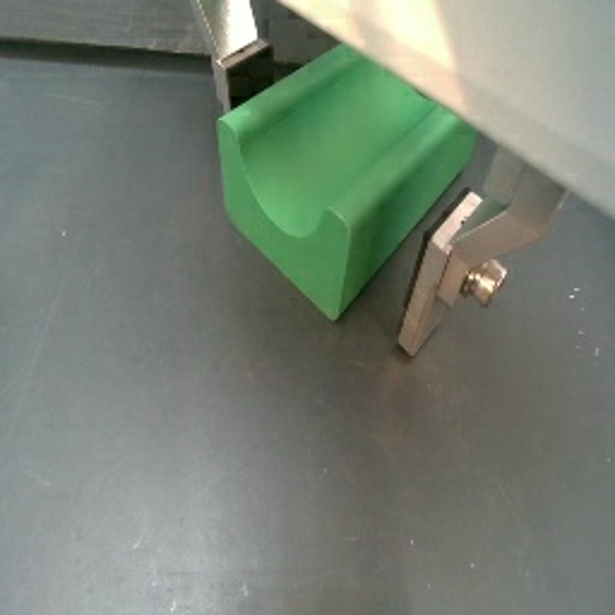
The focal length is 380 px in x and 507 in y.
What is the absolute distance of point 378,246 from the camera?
0.132 metres

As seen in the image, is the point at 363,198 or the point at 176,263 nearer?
the point at 363,198

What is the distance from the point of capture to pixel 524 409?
0.403 ft

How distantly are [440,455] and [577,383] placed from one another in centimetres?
5.7

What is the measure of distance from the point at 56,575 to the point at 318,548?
6.6cm

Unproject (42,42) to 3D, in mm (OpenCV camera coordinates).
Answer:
(-140, -109, 202)

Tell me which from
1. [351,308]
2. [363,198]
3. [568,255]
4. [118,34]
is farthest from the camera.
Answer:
[118,34]

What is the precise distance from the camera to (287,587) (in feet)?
0.310

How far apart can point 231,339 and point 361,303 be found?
0.048 meters

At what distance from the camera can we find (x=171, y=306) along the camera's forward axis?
0.134 m

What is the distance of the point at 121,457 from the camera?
0.352ft

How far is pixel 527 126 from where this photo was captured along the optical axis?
0.200 ft

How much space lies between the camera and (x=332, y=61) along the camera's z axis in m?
0.161

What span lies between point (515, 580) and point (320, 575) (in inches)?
2.04

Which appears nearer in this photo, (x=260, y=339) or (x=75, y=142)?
(x=260, y=339)

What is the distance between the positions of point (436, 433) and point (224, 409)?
0.217ft

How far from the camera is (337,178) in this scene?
0.148m

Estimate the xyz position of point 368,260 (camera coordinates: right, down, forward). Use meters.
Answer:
(0.024, -0.013, 0.131)

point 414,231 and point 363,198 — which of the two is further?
point 414,231

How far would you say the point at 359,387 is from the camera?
123 mm

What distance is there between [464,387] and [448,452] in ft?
0.066

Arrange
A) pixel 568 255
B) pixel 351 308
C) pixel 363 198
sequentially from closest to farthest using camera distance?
pixel 363 198 → pixel 351 308 → pixel 568 255

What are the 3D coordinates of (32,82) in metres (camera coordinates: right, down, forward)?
(-0.140, -0.090, 0.195)
